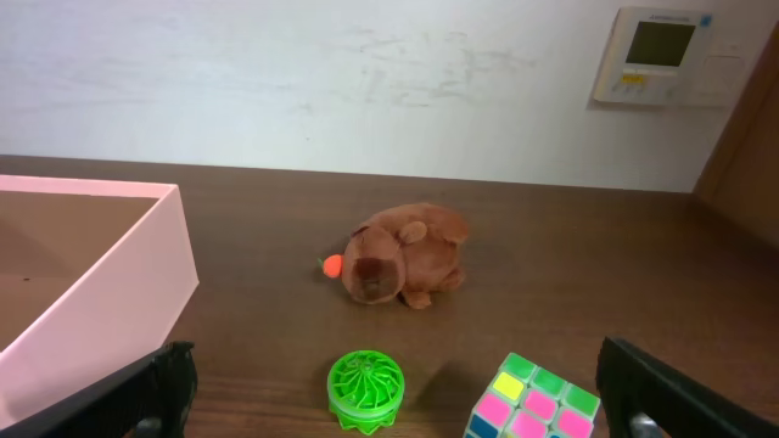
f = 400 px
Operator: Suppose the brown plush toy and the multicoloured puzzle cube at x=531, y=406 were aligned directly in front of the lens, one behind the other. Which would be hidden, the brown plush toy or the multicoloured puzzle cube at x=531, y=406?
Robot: the brown plush toy
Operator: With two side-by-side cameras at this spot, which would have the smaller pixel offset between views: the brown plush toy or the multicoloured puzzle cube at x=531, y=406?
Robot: the brown plush toy
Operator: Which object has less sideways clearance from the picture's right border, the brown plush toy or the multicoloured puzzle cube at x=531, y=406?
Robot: the multicoloured puzzle cube
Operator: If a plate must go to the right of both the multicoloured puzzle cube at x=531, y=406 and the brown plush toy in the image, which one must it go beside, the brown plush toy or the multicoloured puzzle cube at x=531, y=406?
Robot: the multicoloured puzzle cube
